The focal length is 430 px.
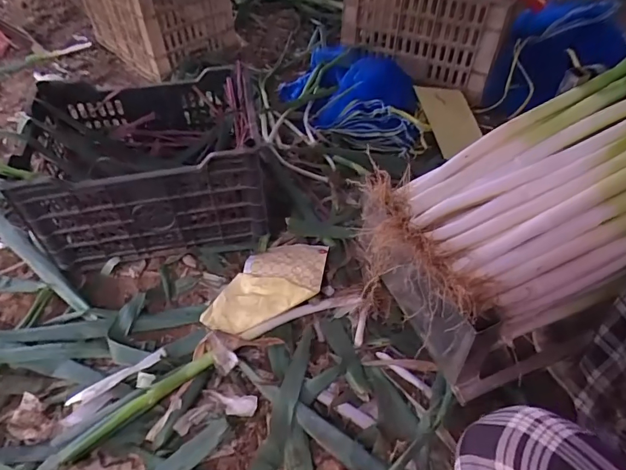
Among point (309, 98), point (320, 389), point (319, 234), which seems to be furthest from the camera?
point (309, 98)

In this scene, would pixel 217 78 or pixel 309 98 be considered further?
pixel 309 98

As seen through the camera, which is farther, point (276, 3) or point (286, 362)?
point (276, 3)

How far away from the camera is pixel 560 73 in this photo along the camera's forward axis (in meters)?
1.407

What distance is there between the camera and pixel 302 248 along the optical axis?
3.024 feet

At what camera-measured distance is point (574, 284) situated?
0.560 metres

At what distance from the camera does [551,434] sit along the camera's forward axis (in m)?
0.334

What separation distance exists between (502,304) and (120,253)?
0.752m

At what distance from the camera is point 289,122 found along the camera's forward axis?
1285 mm

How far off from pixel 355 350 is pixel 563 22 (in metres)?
1.252

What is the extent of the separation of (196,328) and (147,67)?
3.404ft

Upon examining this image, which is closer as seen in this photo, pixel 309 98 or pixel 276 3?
pixel 309 98

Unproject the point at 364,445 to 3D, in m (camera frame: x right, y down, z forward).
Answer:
(0.083, 0.339, 0.701)

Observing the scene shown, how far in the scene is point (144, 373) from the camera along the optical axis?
0.744 m

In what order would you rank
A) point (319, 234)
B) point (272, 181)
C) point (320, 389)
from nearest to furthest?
point (320, 389) → point (319, 234) → point (272, 181)

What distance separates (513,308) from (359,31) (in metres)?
1.252

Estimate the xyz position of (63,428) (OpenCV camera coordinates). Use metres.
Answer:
(-0.409, 0.316, 0.711)

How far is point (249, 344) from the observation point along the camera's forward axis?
802 mm

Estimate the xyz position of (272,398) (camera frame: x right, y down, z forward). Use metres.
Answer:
(-0.068, 0.273, 0.725)

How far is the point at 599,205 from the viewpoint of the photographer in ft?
1.856

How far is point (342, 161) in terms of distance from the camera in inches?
44.20

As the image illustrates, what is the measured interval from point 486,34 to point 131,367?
1.254 m

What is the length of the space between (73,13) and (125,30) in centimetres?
60.7
